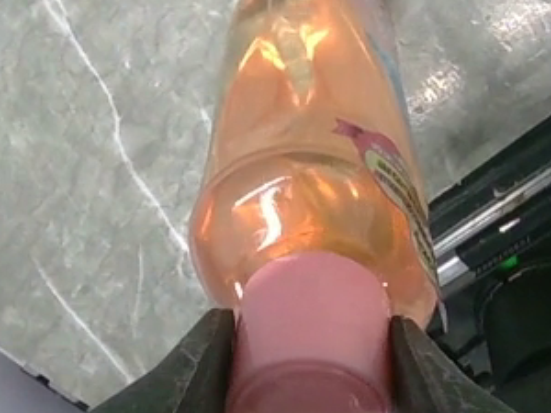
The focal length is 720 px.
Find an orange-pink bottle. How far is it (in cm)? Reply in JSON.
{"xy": [311, 241], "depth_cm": 14.9}
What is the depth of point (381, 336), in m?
0.135
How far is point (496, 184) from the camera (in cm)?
33.2
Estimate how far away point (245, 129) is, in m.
0.173
